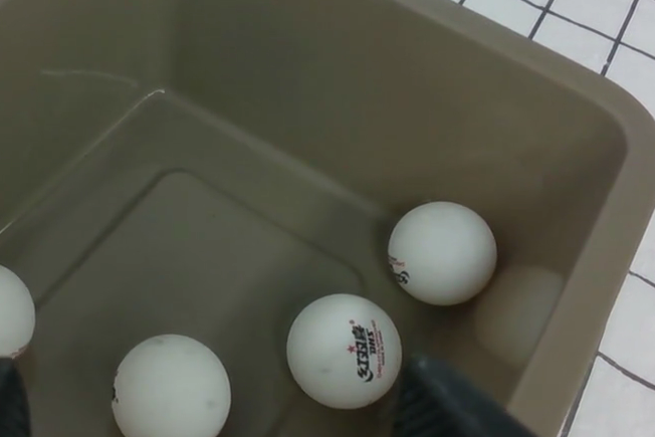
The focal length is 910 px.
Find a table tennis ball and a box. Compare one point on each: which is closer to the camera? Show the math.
Table tennis ball: at (173, 400), depth ≈ 28.9 cm
Box: at (160, 124), depth ≈ 40.9 cm
Compare the depths: 28.9 < 40.9
Closer to the camera: table tennis ball
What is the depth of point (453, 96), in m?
0.347
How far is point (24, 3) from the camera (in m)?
0.316
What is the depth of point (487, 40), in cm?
32.9
